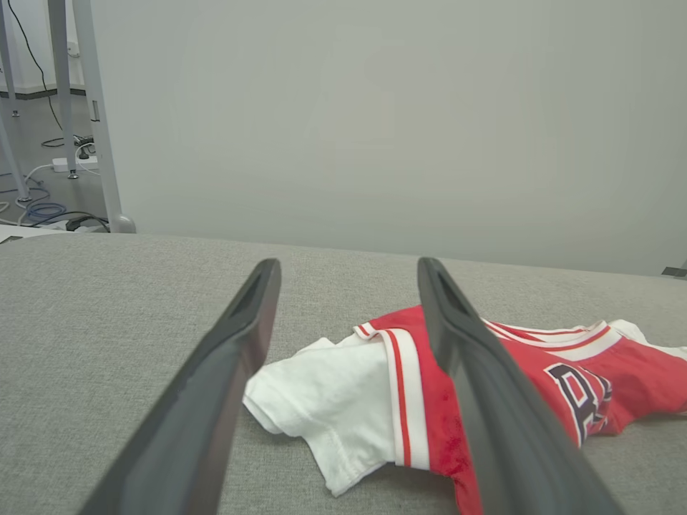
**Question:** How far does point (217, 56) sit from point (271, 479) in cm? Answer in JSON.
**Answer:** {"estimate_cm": 57.3}

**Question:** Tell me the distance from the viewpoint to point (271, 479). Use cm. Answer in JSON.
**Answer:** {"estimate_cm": 20.2}

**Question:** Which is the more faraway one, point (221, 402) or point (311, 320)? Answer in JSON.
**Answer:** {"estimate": "point (311, 320)"}

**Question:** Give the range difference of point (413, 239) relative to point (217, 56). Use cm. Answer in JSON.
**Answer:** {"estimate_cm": 18.4}

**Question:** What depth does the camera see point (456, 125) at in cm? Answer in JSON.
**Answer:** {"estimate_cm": 59.3}

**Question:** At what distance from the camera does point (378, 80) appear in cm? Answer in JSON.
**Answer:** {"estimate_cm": 55.2}

